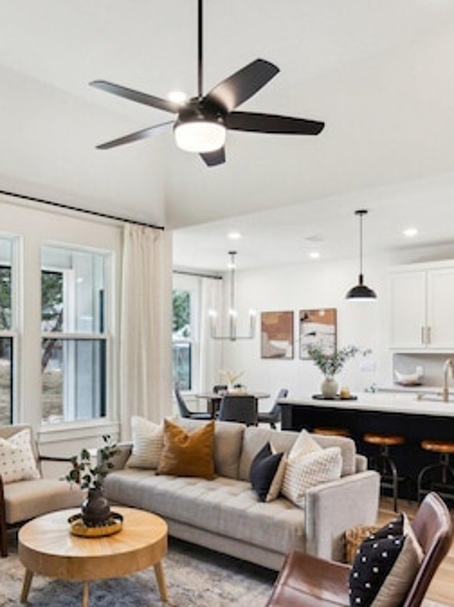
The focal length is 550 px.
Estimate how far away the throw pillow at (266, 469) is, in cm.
366.6
